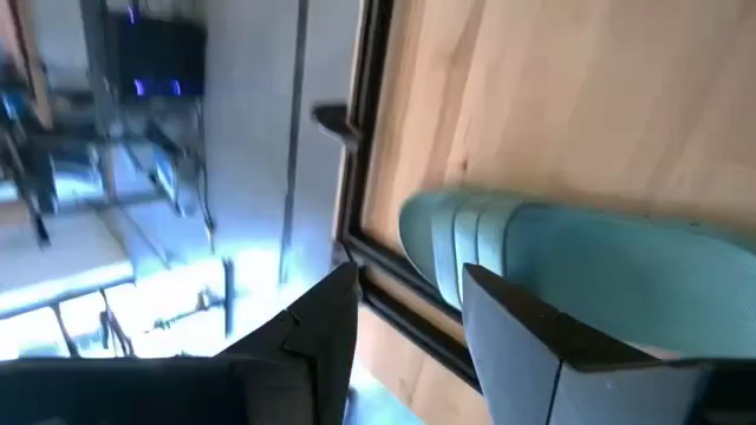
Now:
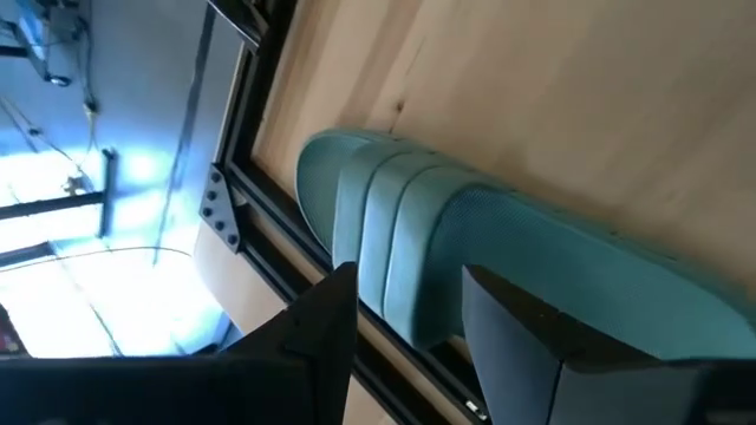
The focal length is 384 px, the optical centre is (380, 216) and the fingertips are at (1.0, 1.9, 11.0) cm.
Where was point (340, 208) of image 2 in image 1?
[437, 247]
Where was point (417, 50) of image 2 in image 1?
[468, 123]
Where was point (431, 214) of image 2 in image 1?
[499, 235]
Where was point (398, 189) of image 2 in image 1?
[474, 222]
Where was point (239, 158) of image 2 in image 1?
[353, 230]
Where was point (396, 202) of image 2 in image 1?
[474, 232]
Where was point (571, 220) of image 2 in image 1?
[609, 214]
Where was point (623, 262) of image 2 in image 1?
[658, 235]
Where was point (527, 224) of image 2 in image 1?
[576, 226]
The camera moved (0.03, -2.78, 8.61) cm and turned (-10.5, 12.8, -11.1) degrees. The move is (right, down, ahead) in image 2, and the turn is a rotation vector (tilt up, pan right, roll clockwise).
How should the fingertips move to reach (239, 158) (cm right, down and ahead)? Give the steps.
In image 1: (353, 230)
Lens distortion: small
Without the rotation = (353, 230) rotated by (10.5, -12.8, 11.1) degrees = (268, 144)
Shift in x = 268 - 239 = 29 px
Pixels from centre = 268 - 380 = -112 px
Depth = (focal length * move right - pixels from centre * move ahead) / shift = (384 * 0.03 - (-112) * 8.61) / 29 = (11.52 - (-964.32)) / 29 = 975.84 / 29 = 33.6 cm
Right of the camera = (x - centre x) * depth / focal length = (239 - 380) * 33.6 / 384 = -12.3 cm
Down from the camera = (y - centre y) * depth / focal length = (158 - 216) * 33.6 / 384 = -5.1 cm
From the fingertips = (right, down, depth) - fingertips = (-12.3, -5.1, 33.6) - (1.0, 1.9, 11.0) = (-13.3, -7.0, 22.6) cm
Between the fingers? no
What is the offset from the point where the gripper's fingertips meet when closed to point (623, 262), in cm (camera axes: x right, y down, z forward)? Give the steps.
In image 1: (658, 235)
Lens distortion: small
Without the rotation = (658, 235) rotated by (10.5, -12.8, 11.1) degrees = (542, 206)
Shift in x = 542 - 623 = -81 px
Pixels from centre = 542 - 380 = 162 px
Depth = (focal length * move right - pixels from centre * move ahead) / shift = (384 * 0.03 - 162 * 8.61) / (-81) = (11.52 - 1394.82) / (-81) = -1383.3 / (-81) = 17.1 cm
Right of the camera: about 11.0 cm
Down from the camera: about 2.1 cm
From the fingertips = (right, down, depth) - fingertips = (11.0, 2.1, 17.1) - (1.0, 1.9, 11.0) = (10.0, 0.2, 6.1) cm
Between the fingers? no
